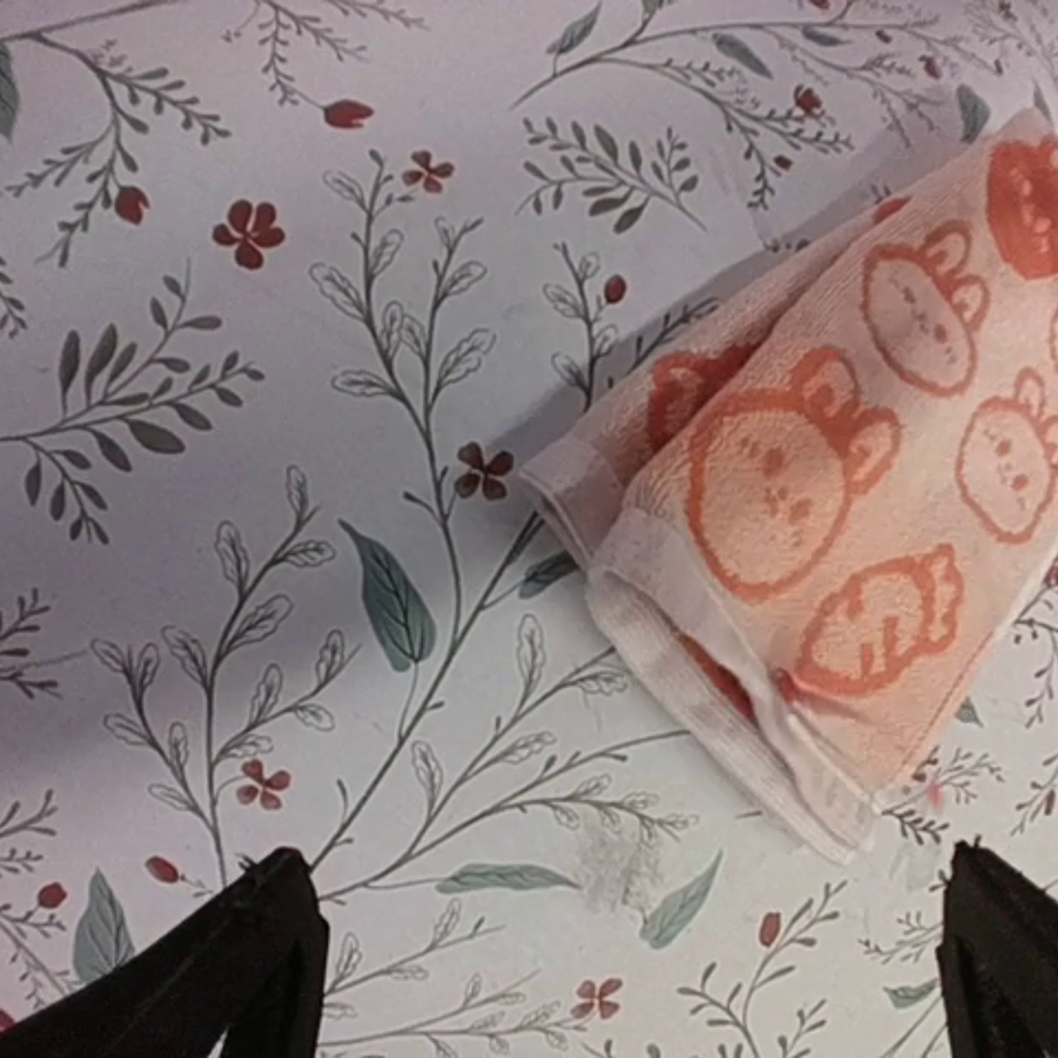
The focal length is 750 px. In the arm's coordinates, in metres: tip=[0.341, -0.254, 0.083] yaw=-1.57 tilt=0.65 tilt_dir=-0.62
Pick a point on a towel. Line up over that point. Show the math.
Towel: at (807, 508)
Where the gripper would land: (493, 763)
Error right in the image ≈ 0.069 m
Error up in the image ≈ 0.060 m
Image right, in the arm's axes = (cos(yaw), sin(yaw)) = (cos(-1.57), sin(-1.57)) = (0.001, -1.000)
Image up, in the arm's axes = (-sin(yaw), cos(yaw)) = (1.000, 0.001)
Move = error right · image right + error up · image up = 0.069 · (0.001, -1.000) + 0.060 · (1.000, 0.001) = (0.060, -0.069) m
New position = tip + move = (0.341, -0.254) + (0.060, -0.069) = (0.401, -0.323) m
Length of the move = √(0.060² + (-0.069)²) = 0.091 m
Lined up before the move (within 0.02 m)? 0.091 ≥ 0.02, so no
